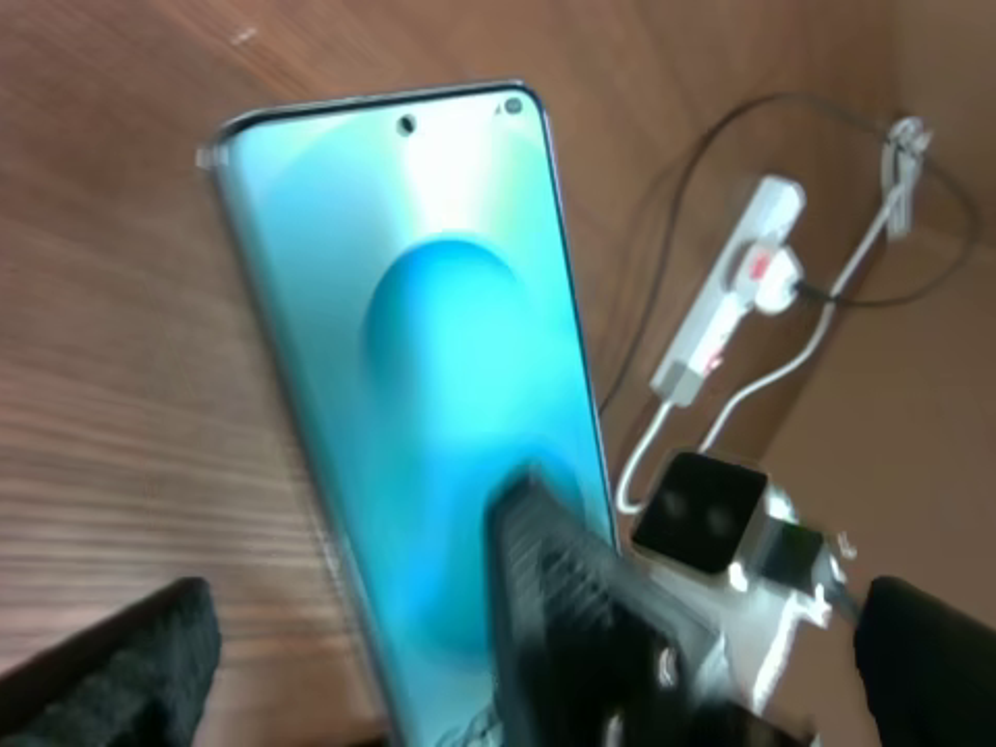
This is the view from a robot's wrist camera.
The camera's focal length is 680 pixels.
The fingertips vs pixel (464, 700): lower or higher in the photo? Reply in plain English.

In the photo, the fingertips appear higher than pixel (464, 700).

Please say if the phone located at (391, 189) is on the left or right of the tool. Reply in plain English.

Easy: left.

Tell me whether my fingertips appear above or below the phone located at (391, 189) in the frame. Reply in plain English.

In the frame, the fingertips are below the phone located at (391, 189).

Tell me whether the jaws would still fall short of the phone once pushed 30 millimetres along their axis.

Yep.

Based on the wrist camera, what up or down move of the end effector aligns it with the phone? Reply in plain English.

Shift 50 millimetres up to line up.

